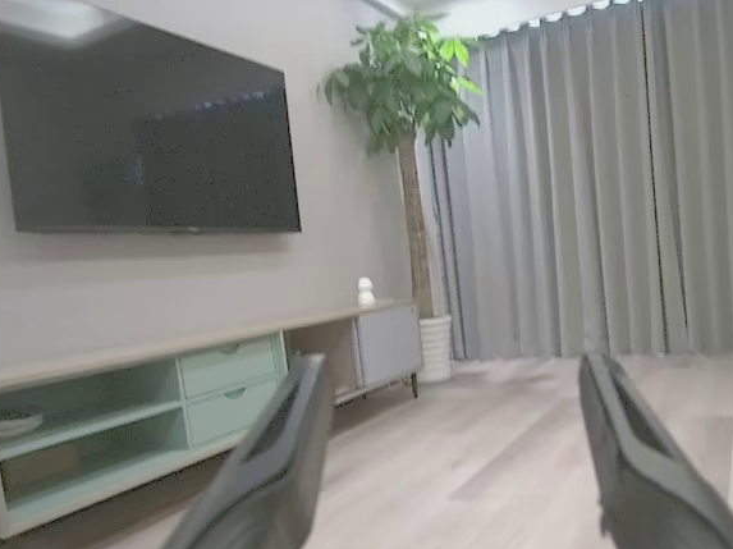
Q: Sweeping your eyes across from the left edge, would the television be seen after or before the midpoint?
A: before
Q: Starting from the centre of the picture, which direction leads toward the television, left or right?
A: left
